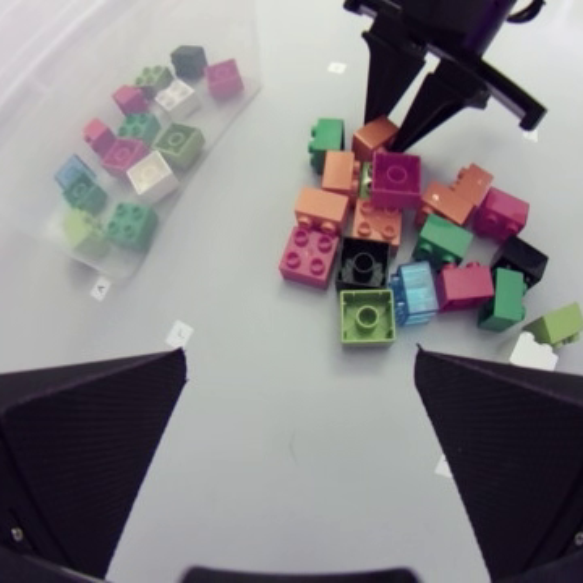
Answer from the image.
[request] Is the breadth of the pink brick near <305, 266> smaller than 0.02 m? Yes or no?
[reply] no
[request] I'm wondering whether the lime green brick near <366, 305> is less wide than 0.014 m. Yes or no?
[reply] no
